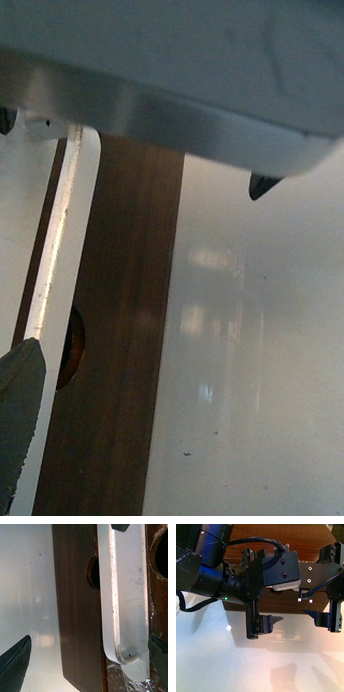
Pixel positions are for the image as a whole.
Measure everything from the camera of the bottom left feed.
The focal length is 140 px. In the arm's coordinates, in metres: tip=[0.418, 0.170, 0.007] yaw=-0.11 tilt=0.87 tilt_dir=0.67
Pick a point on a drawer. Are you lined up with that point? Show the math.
Drawer: at (74, 610)
Spot straight below the gripper: (16, 624)
Error right in the picture ≈ 0.058 m
Error up in the picture ≈ 0.023 m
Picture right, in the arm's axes = (cos(yaw), sin(yaw)) = (cos(-0.11), sin(-0.11)) = (0.994, -0.110)
Picture up, in the arm's axes = (-sin(yaw), cos(yaw)) = (0.110, 0.994)
Move = error right × picture right + error up × picture up = 0.058 × (0.994, -0.110) + 0.023 × (0.110, 0.994) = (0.060, 0.016) m
Target = tip + move = (0.418, 0.170) + (0.060, 0.016) = (0.478, 0.186) m
Distance to move = √(0.060² + 0.016²) = 0.062 m
Lined up (within 0.02 m)? 0.062 ≥ 0.02, so no
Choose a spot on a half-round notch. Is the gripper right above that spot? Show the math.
Half-round notch: at (93, 572)
Spot straight below the gripper: (16, 624)
Error right in the picture ≈ 0.047 m
Error up in the picture ≈ 0.066 m
Picture right, in the arm's axes = (cos(yaw), sin(yaw)) = (cos(-0.11), sin(-0.11)) = (0.994, -0.110)
Picture up, in the arm's axes = (-sin(yaw), cos(yaw)) = (0.110, 0.994)
Move = error right × picture right + error up × picture up = 0.047 × (0.994, -0.110) + 0.066 × (0.110, 0.994) = (0.054, 0.060) m
Target = tip + move = (0.418, 0.170) + (0.054, 0.060) = (0.472, 0.230) m
Distance to move = √(0.054² + 0.060²) = 0.081 m
Lined up (within 0.02 m)? 0.081 ≥ 0.02, so no
